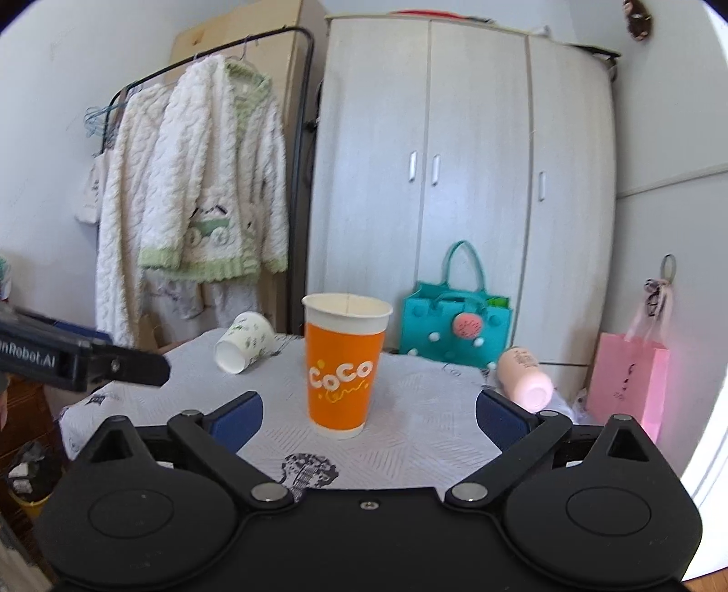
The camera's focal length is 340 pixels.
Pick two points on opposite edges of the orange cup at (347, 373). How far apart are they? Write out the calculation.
Real size ≈ 14.8 cm
Opposite edges: (347, 293), (347, 437)
Apparent size = 437 - 293 = 144 px
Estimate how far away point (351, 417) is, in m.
0.323
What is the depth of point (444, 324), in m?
0.881
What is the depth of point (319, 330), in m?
0.295
